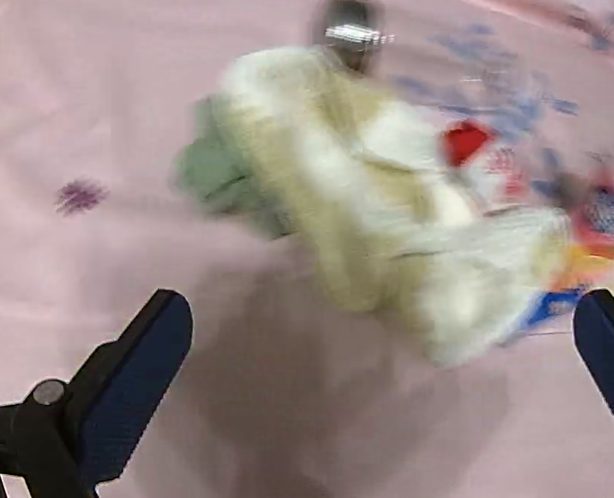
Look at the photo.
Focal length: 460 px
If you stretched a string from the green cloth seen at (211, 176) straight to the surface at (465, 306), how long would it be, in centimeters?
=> 13.4 cm
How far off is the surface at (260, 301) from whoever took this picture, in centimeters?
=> 21.4 cm
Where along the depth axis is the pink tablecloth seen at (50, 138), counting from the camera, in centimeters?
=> 22.4 cm
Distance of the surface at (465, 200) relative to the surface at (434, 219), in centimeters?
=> 2.3 cm
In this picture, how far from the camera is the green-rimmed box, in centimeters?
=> green-rimmed box not found
